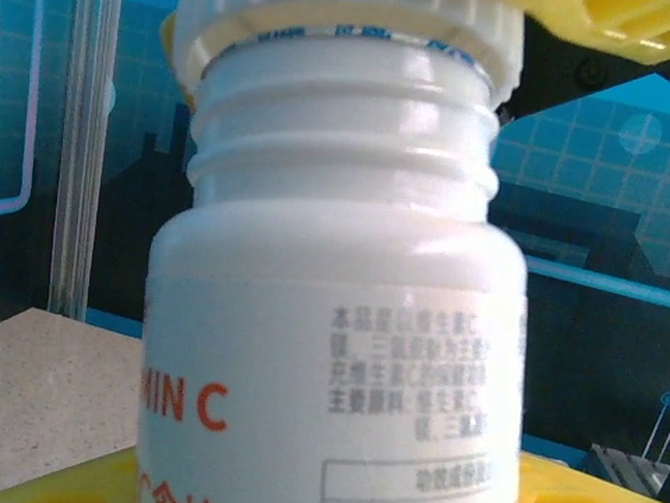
Estimate the distance between the camera and the ribbed white cap at x=342, y=6.
=> 5.2cm
delta depth the spot at x=186, y=203 vs the white bottle at x=335, y=355?
=> 66.0cm
What's the range from the camera to the spot at x=366, y=417?
=> 5.0cm
So how far away from us is the spot at x=321, y=453 in this picture?
=> 4.9cm
From where this photo was taken, how far away is the spot at x=83, y=161?
=> 69.4cm
